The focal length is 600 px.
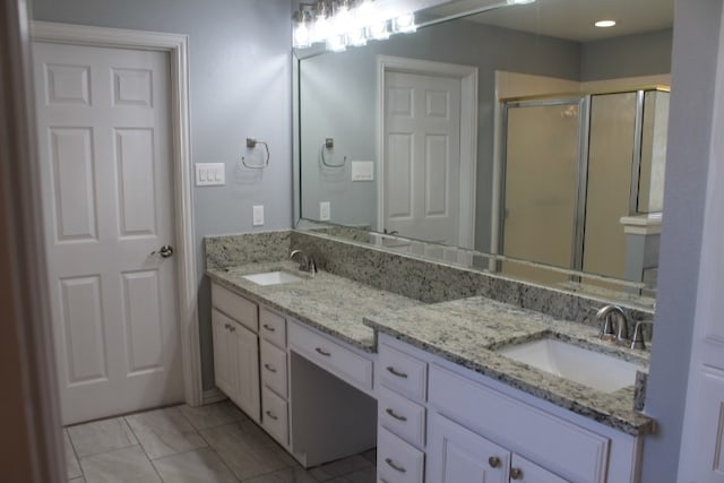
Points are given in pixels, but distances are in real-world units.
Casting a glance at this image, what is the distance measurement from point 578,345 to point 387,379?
620 millimetres

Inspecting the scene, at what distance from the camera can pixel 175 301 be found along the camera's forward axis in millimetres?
3344

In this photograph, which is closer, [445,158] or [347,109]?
[445,158]

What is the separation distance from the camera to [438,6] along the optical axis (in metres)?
2.49

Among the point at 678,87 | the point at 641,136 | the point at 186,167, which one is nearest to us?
the point at 678,87

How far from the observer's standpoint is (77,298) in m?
3.10

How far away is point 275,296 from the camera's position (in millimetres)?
2725

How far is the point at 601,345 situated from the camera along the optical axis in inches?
69.7

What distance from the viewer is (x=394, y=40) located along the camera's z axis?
279cm

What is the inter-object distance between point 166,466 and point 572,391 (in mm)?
2047

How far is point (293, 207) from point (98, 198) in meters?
1.06

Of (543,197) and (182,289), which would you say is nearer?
(543,197)

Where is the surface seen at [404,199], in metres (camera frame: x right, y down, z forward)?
(0.21, -0.20, 2.91)

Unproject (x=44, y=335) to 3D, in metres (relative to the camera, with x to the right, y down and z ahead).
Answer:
(-0.26, 0.08, 0.48)

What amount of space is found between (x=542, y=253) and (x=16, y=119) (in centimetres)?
195

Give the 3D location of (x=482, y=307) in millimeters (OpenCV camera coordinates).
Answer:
(448, 244, 2221)

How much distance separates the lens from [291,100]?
3465mm

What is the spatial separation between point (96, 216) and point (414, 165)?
1655mm

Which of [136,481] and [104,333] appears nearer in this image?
[136,481]

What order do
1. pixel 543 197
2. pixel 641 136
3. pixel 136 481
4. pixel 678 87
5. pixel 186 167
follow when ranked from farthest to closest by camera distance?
1. pixel 186 167
2. pixel 136 481
3. pixel 543 197
4. pixel 641 136
5. pixel 678 87

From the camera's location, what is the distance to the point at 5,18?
442 mm

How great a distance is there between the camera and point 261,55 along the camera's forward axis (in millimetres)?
3334

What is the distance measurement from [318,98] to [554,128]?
1.58 m
